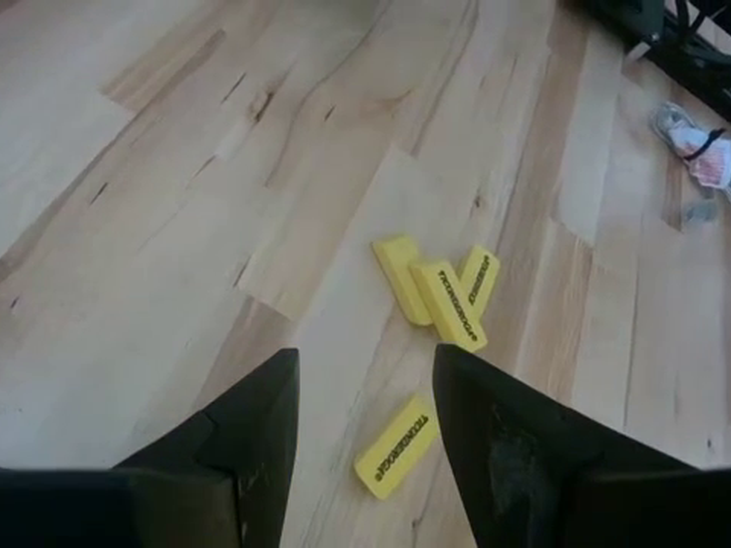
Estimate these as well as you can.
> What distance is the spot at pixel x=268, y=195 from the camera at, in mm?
278
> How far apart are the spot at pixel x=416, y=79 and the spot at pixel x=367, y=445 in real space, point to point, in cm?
26.5
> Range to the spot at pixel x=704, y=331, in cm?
40.8
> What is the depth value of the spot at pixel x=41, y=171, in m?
0.227
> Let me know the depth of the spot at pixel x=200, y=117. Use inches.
10.9
